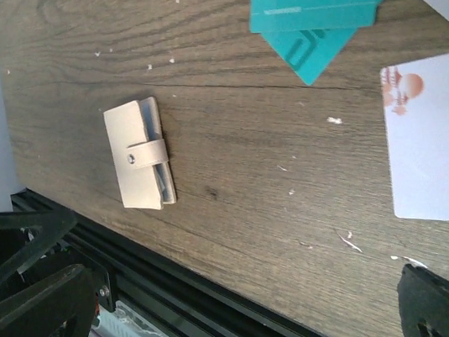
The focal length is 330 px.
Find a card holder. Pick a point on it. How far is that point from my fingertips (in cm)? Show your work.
Where the fingertips would meet: pixel (247, 285), depth ≈ 9.5 cm
Card holder: pixel (134, 123), depth ≈ 30.9 cm
Ahead = object depth - fingertip depth = 30.9 - 9.5 = 21.4 cm
Right of the fingertips ≈ -10.3 cm
Down from the fingertips ≈ -7.6 cm
Total distance = sqrt(ahead^2 + right^2 + down^2) = sqrt(21.4^2 + (-10.3)^2 + (-7.6)^2) = 24.9 cm
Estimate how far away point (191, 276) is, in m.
0.34
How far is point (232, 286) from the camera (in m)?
0.29
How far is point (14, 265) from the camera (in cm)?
26.2
